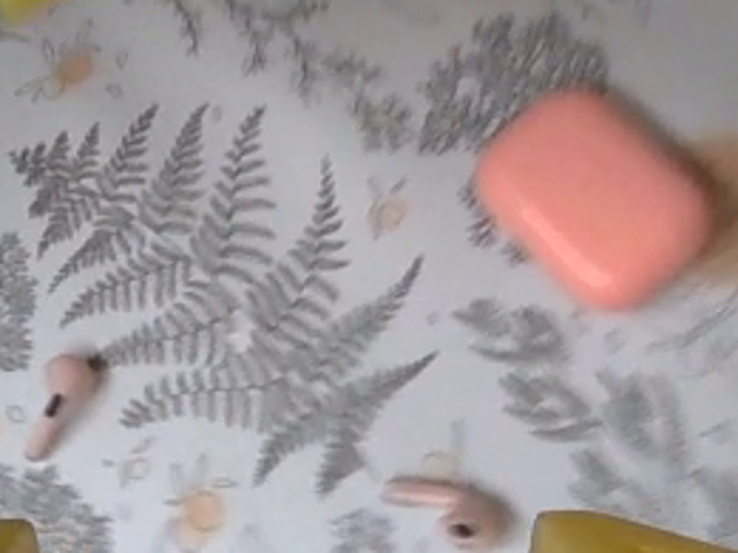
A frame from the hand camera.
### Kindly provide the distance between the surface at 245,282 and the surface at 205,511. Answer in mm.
About 67 millimeters apart.

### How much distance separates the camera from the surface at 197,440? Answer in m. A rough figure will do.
It's about 0.33 meters away.

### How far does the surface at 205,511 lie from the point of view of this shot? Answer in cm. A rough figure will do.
The depth is 32 centimeters.

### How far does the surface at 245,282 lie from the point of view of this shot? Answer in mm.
Somewhere near 335 millimeters.

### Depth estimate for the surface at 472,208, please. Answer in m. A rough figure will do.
0.32 meters.

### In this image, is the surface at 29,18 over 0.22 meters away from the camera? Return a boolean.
True

